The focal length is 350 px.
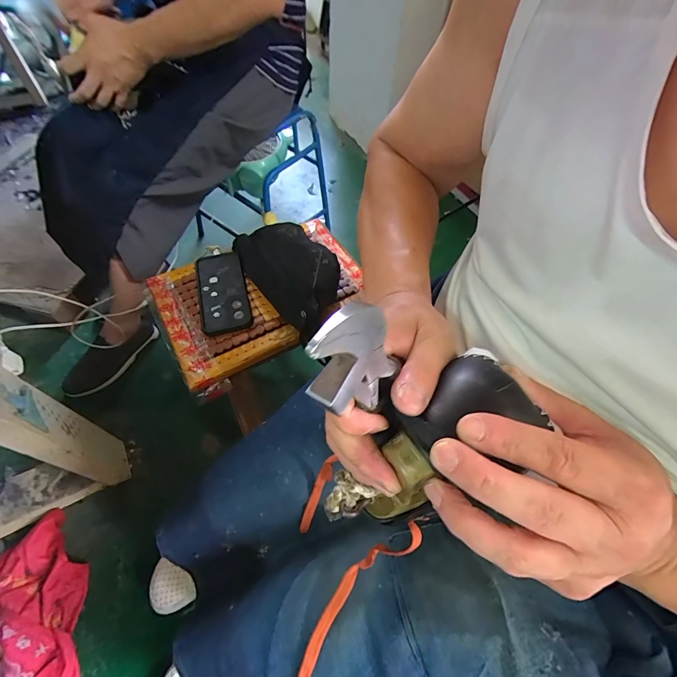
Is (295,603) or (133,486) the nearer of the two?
(295,603)

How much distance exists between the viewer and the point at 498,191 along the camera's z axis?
0.245m

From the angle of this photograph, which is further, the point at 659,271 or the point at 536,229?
the point at 536,229

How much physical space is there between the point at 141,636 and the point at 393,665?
2.250 ft

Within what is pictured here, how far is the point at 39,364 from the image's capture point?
998 mm

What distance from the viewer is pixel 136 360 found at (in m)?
1.069

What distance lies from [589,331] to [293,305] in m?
0.384

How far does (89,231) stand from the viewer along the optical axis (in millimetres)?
771

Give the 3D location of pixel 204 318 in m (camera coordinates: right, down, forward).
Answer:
(-0.216, -0.032, 0.569)

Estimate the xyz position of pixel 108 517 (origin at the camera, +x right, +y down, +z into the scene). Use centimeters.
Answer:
(-54.9, 42.8, 84.1)

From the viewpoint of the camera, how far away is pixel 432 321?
0.222 meters

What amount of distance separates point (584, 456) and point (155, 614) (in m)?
0.891

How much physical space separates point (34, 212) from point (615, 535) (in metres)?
1.714

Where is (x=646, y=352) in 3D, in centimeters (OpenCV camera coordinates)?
(16.2, 0.7, 18.5)

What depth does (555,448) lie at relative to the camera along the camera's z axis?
161mm

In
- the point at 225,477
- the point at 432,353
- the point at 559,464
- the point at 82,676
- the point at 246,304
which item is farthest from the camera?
the point at 82,676

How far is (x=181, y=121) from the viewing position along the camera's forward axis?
2.334 feet

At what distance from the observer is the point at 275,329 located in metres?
0.577

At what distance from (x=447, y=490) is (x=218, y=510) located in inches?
11.78

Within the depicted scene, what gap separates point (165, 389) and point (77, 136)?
2.122ft

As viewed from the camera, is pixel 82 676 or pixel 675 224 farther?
pixel 82 676

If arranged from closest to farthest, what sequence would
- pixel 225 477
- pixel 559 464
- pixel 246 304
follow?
pixel 559 464 < pixel 225 477 < pixel 246 304

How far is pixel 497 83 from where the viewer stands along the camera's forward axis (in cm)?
22.5
